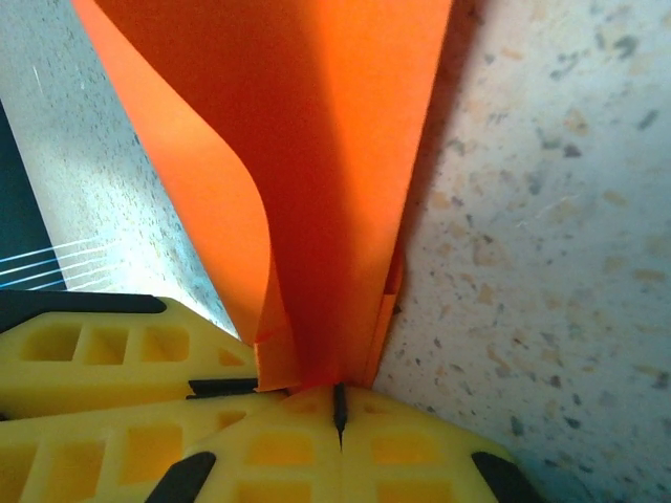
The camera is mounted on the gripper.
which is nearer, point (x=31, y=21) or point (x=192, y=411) Point (x=192, y=411).
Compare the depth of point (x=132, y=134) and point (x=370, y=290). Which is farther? Point (x=132, y=134).
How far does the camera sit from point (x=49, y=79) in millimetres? 248 millimetres.
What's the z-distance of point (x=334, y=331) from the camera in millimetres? 79 millimetres.
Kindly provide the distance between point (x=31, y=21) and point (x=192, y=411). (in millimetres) 271 millimetres.
